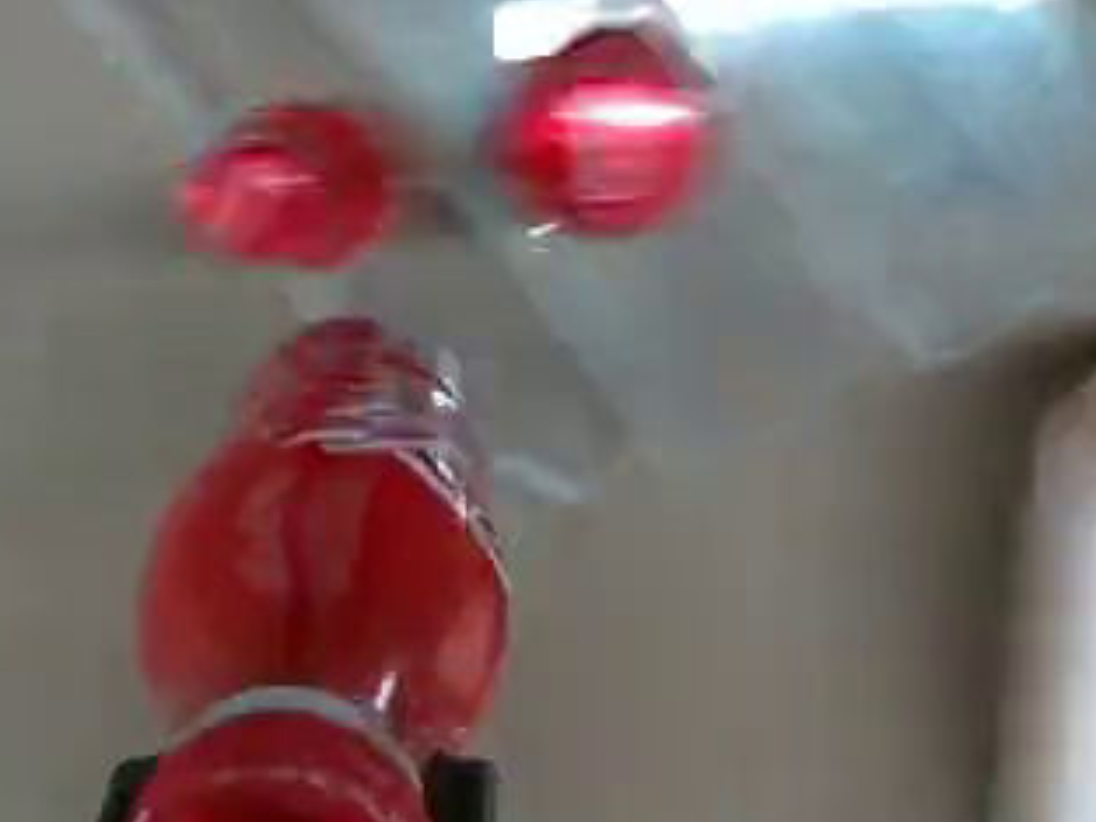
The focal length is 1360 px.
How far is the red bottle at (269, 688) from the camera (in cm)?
18.0
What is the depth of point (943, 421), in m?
0.506
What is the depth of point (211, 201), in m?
0.321
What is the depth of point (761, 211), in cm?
50.2
